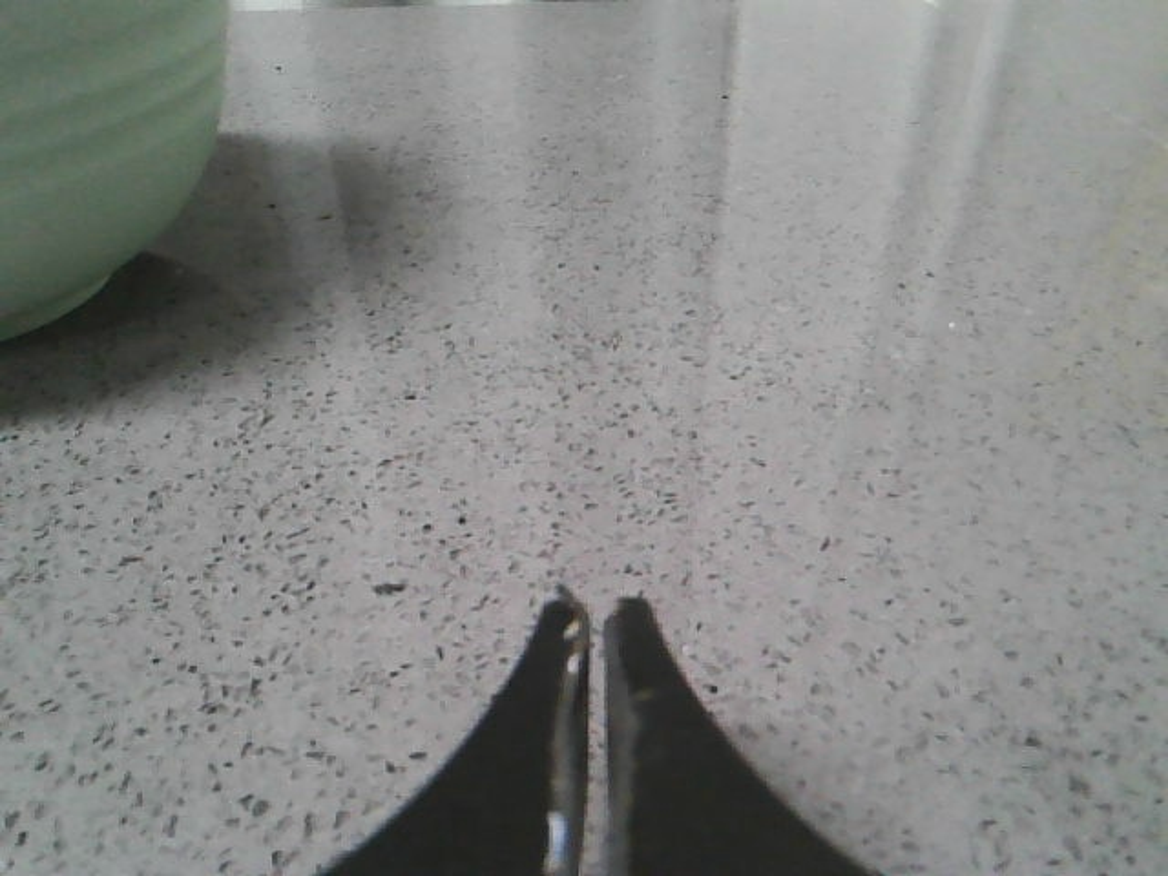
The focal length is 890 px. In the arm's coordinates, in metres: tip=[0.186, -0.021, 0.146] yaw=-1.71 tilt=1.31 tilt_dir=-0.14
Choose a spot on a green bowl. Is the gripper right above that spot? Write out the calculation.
Green bowl: pixel (112, 83)
Where the gripper would land: (604, 815)
Gap right in the picture ≈ -0.102 m
Gap up in the picture ≈ 0.132 m
Picture right, in the arm's axes = (cos(yaw), sin(yaw)) = (cos(-1.71), sin(-1.71)) = (-0.139, -0.990)
Picture up, in the arm's axes = (-sin(yaw), cos(yaw)) = (0.990, -0.139)
Move = gap right × picture right + gap up × picture up = -0.102 × (-0.139, -0.990) + 0.132 × (0.990, -0.139) = (0.145, 0.083) m
New position = tip + move = (0.186, -0.021) + (0.145, 0.083) = (0.331, 0.062) m
Distance to move = √(0.145² + 0.083²) = 0.167 m
Lined up (within 0.02 m)? 0.167 ≥ 0.02, so no
